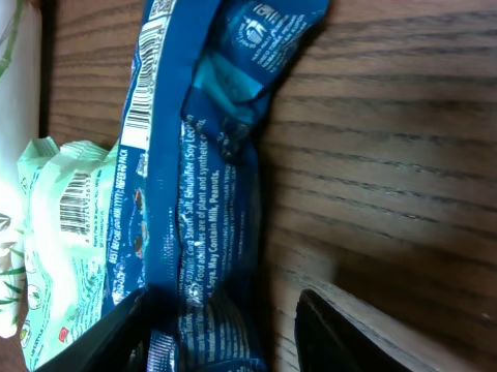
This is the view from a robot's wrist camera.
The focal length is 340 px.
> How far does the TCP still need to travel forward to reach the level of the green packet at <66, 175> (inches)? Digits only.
1.9
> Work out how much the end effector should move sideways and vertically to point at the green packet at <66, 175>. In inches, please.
2.4 left and 0.8 up
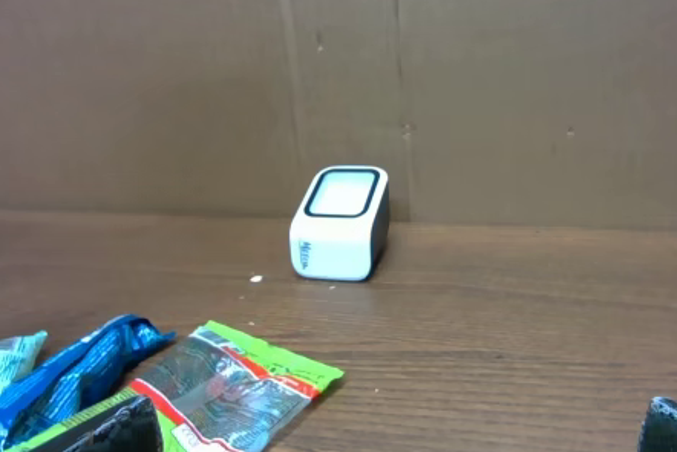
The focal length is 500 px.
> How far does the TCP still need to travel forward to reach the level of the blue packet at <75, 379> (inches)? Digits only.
8.1
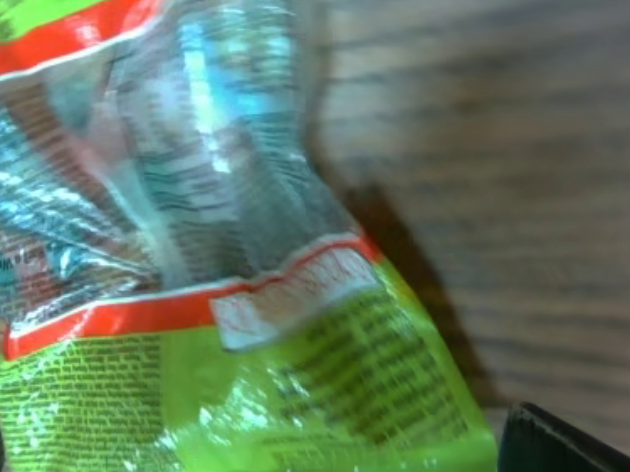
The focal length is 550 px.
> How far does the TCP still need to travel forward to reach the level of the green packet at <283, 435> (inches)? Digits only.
0.7
